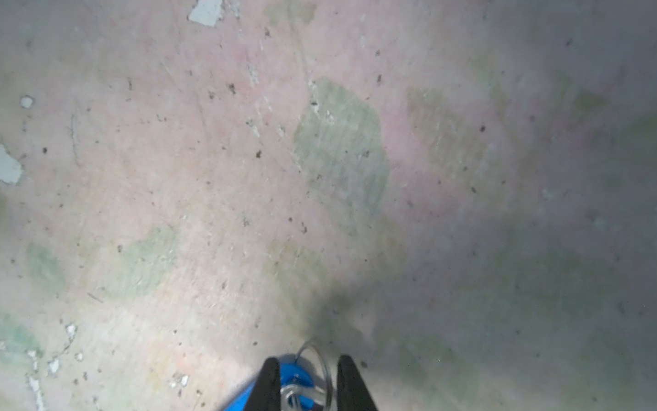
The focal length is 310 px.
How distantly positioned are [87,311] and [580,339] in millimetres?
181

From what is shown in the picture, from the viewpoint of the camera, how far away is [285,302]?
114 mm

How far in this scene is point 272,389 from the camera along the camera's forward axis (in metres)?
0.08

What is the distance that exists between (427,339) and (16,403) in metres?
0.16

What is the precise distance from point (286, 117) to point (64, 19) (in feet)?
0.28

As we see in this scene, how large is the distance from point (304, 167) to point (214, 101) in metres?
0.04

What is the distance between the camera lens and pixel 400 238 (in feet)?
0.37

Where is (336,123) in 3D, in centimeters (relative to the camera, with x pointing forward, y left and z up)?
(10.7, -0.2, 2.6)

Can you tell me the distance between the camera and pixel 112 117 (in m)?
0.10

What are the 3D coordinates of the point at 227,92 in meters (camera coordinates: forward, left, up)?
(0.105, 0.036, 0.037)

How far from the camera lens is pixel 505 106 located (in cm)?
10.7

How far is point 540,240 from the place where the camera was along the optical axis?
0.370 feet

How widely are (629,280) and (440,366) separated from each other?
70mm

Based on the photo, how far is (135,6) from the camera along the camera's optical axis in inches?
3.96

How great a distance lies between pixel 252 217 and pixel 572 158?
4.33 inches

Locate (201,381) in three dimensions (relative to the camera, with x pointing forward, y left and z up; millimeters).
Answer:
(117, 49, -63)

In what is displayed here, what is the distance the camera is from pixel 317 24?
0.337ft

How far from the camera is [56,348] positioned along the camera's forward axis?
11.5cm
